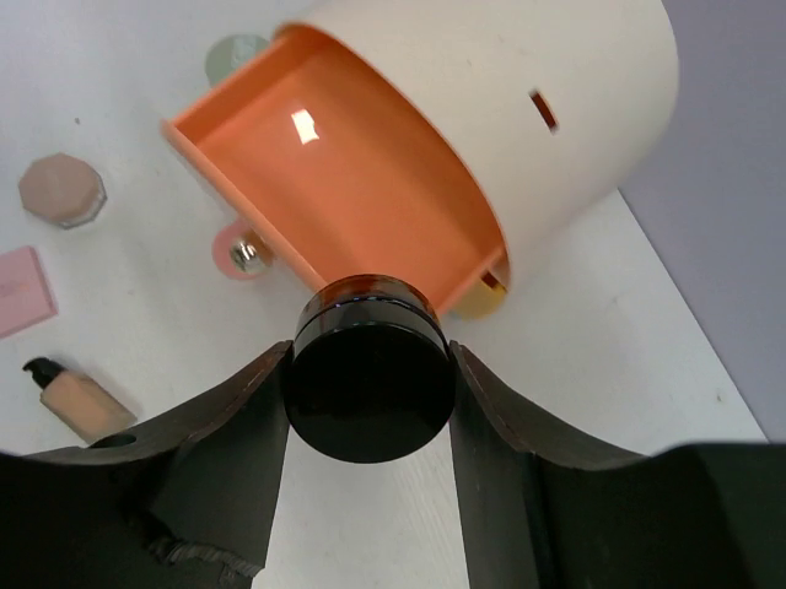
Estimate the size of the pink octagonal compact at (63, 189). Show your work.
Real span ~ 6.6 cm
Opposite edges: (47, 222), (78, 160)
Apparent span = sqrt((78 - 47)**2 + (222 - 160)**2) = 69 px
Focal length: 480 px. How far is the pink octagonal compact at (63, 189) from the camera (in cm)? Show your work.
Distance = focal length * real span / apparent span = 480 * 6.6 / 69 = 45.9 cm
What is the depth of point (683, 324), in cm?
47.4
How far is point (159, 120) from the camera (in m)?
0.499
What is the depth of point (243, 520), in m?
0.099
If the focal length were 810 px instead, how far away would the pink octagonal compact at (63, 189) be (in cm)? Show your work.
Distance = focal length * real span / apparent span = 810 * 6.6 / 69 = 77.5 cm
